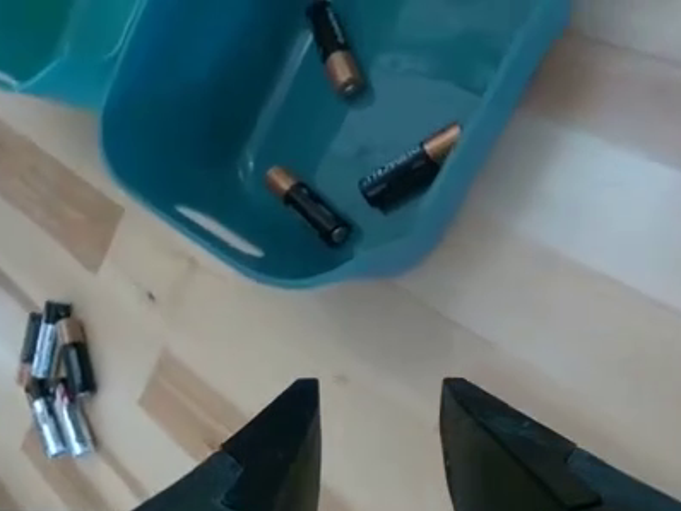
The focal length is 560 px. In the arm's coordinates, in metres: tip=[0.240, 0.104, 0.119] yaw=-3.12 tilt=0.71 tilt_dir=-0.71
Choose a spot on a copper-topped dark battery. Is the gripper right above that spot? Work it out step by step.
Copper-topped dark battery: pixel (303, 200)
Going straight down, the gripper lands at: (525, 385)
Error right in the picture ~ -0.091 m
Error up in the picture ~ 0.083 m
Picture right, in the arm's axes = (cos(yaw), sin(yaw)) = (cos(-3.12), sin(-3.12)) = (-1.000, -0.022)
Picture up, in the arm's axes = (-sin(yaw), cos(yaw)) = (0.022, -1.000)
Move = error right * picture right + error up * picture up = -0.091 * (-1.000, -0.022) + 0.083 * (0.022, -1.000) = (0.093, -0.081) m
Goal = tip + move = (0.240, 0.104) + (0.093, -0.081) = (0.333, 0.023) m
Distance to move = sqrt(0.093**2 + (-0.081)**2) = 0.123 m
Lined up (within 0.02 m)? 0.123 >= 0.02, so no
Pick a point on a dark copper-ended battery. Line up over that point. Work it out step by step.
Dark copper-ended battery: pixel (344, 74)
Going straight down, the gripper lands at: (525, 385)
Error right in the picture ~ -0.071 m
Error up in the picture ~ 0.140 m
Picture right, in the arm's axes = (cos(yaw), sin(yaw)) = (cos(-3.12), sin(-3.12)) = (-1.000, -0.022)
Picture up, in the arm's axes = (-sin(yaw), cos(yaw)) = (0.022, -1.000)
Move = error right * picture right + error up * picture up = -0.071 * (-1.000, -0.022) + 0.140 * (0.022, -1.000) = (0.074, -0.138) m
Goal = tip + move = (0.240, 0.104) + (0.074, -0.138) = (0.314, -0.034) m
Distance to move = sqrt(0.074**2 + (-0.138)**2) = 0.157 m
Lined up already (within 0.02 m)? 0.157 >= 0.02, so no
